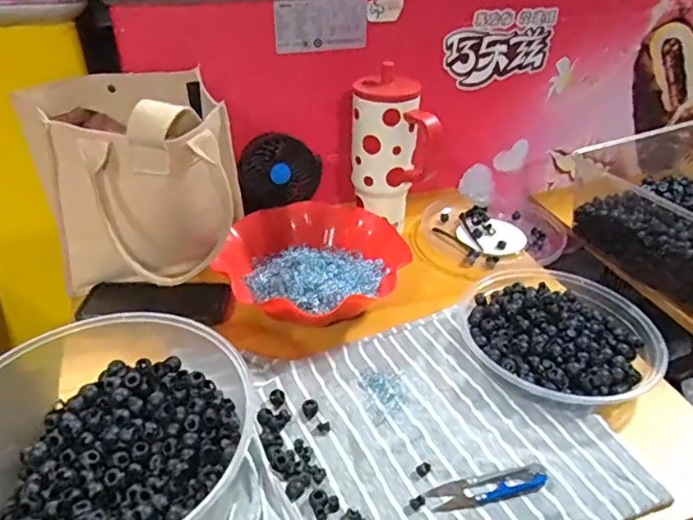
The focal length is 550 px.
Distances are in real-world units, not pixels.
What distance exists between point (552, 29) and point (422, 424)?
0.650m

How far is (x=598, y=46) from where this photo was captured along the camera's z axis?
2.869 feet

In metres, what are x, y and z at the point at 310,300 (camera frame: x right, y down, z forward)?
(-0.039, 0.044, 0.590)

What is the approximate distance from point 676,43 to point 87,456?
104.8 cm

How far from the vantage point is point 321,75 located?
0.773m

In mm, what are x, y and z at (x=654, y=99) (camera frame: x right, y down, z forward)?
(560, -292, 992)

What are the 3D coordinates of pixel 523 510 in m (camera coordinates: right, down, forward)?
(0.145, 0.205, 0.447)

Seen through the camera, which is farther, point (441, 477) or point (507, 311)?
point (507, 311)

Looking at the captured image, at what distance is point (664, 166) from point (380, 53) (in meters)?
0.629

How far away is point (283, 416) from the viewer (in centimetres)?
51.3

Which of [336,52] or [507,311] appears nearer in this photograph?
[507,311]

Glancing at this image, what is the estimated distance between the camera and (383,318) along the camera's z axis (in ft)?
2.121

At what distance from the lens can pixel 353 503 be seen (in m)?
0.449

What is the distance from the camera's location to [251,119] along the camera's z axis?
0.771 meters

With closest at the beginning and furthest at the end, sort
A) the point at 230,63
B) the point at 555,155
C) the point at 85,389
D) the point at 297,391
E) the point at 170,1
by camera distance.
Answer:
the point at 85,389 → the point at 297,391 → the point at 170,1 → the point at 230,63 → the point at 555,155

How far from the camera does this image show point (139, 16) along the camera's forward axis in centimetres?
65.6

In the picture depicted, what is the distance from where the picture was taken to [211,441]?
0.448 m

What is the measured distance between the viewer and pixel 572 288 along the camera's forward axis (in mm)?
669

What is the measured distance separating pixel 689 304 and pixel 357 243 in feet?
1.462

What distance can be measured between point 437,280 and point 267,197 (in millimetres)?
264

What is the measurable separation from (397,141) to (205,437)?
1.397 feet

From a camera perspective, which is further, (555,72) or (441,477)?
(555,72)

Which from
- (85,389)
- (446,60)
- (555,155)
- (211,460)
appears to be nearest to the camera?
(211,460)
